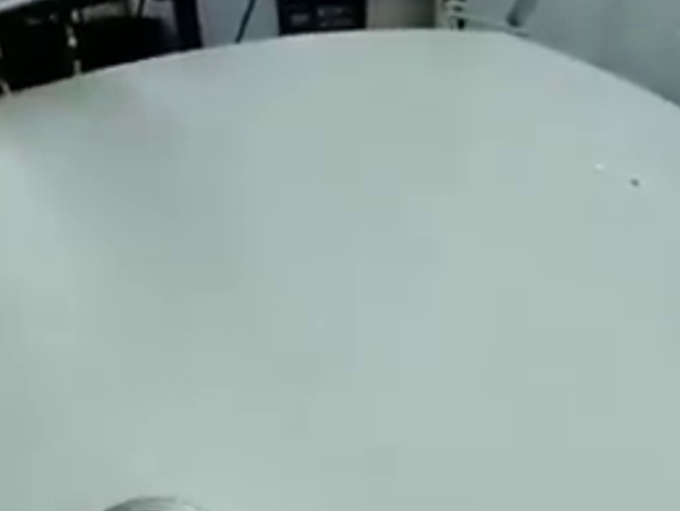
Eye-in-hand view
Pixel (326, 147) or pixel (319, 439): which one is nearer the camera? pixel (319, 439)
So how far away from us is pixel (496, 316) in this picture? 232 mm
So which is further, pixel (340, 105) or pixel (188, 275)? pixel (340, 105)
